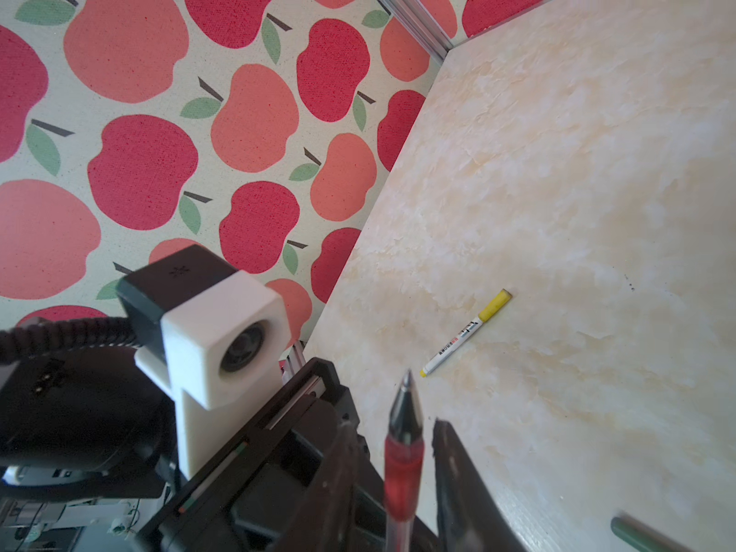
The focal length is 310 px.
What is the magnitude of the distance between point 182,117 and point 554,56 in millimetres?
598

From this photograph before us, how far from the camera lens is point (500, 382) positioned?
0.974 ft

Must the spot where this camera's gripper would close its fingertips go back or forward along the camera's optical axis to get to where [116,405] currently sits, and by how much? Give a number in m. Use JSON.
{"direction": "forward", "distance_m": 0.068}

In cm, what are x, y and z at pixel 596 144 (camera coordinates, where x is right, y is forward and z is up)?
(23.7, 29.3, 12.7)

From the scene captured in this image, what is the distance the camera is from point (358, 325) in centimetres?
55.6

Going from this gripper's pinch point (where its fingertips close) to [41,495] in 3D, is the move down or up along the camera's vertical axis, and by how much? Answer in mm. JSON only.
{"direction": "down", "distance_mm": 63}

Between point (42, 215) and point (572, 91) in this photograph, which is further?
point (42, 215)

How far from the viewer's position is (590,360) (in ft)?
0.781

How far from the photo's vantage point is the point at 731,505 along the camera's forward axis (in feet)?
0.522

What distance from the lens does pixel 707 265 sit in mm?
196

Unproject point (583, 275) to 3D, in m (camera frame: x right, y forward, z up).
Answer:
(0.196, 0.264, 0.000)

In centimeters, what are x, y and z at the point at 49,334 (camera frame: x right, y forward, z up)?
(-10.4, 11.3, -1.8)

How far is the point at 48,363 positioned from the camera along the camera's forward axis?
14.7cm

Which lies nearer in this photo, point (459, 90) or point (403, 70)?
point (459, 90)

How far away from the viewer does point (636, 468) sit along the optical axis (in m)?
0.196

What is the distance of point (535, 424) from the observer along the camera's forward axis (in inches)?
10.14

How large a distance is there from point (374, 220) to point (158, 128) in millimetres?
405

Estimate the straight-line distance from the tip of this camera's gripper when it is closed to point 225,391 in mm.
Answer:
55

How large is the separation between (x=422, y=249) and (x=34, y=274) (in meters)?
0.628

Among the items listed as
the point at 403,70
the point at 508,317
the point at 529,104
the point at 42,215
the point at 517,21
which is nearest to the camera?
the point at 508,317

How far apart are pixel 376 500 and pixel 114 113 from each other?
0.659m

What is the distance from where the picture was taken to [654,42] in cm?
27.6

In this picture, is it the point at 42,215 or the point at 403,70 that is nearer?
the point at 42,215

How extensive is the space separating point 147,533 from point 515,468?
0.841 feet

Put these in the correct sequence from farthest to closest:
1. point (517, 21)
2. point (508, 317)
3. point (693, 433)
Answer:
point (517, 21) → point (508, 317) → point (693, 433)

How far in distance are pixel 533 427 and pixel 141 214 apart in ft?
2.182

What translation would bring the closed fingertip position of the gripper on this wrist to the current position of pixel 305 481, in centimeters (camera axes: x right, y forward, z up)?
(-3.5, 5.0, -4.0)
